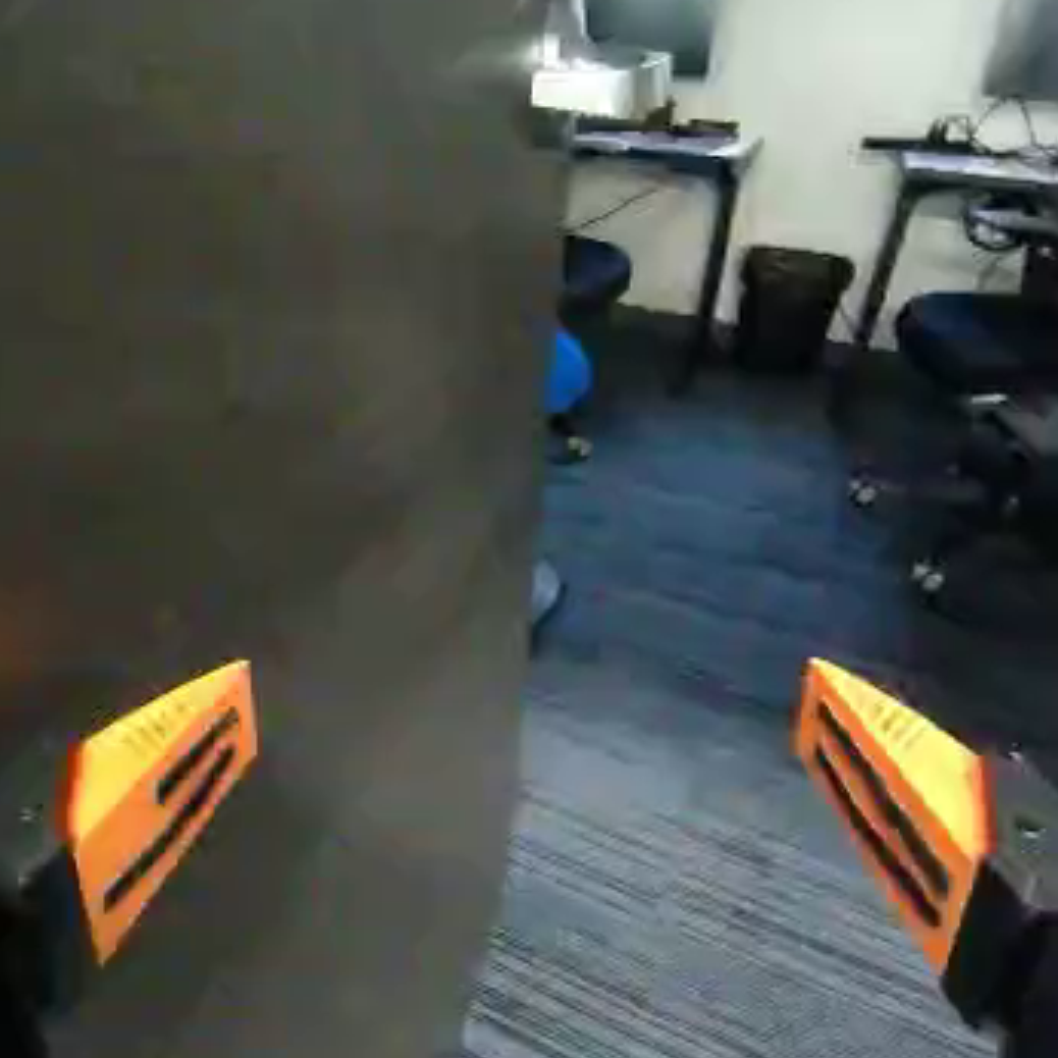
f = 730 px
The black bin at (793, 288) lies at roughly 247.2cm from the camera.
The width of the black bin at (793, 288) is 31.1cm.
